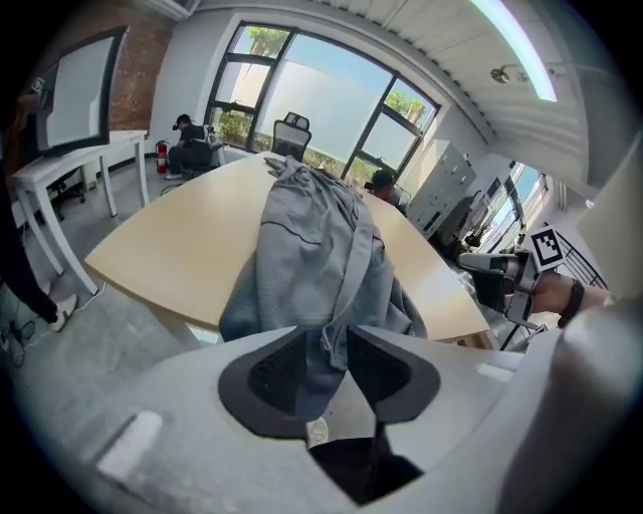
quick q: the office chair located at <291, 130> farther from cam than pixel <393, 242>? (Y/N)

Y

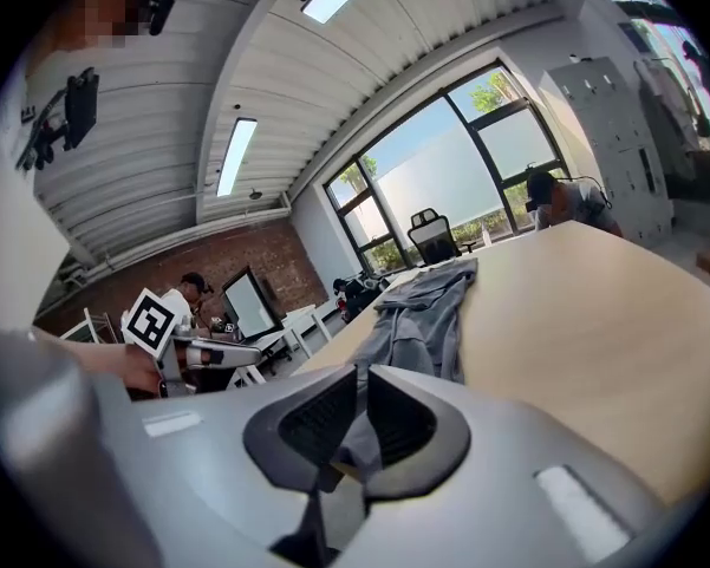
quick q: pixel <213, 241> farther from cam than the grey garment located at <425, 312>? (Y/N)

Y

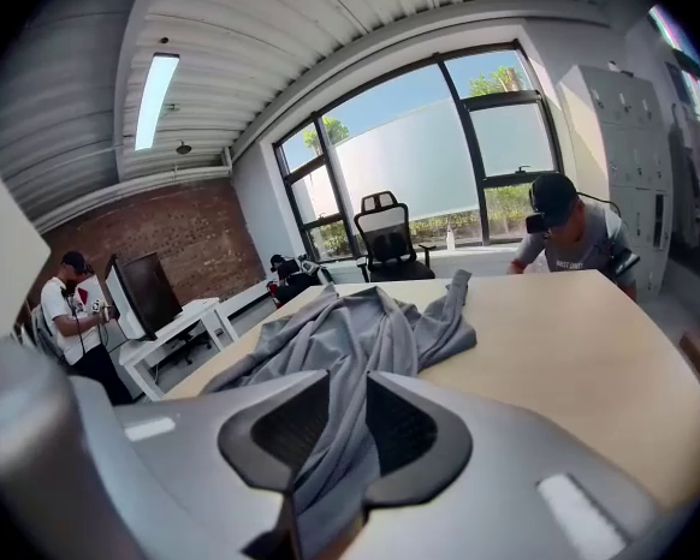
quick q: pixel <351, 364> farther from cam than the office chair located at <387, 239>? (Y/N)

N

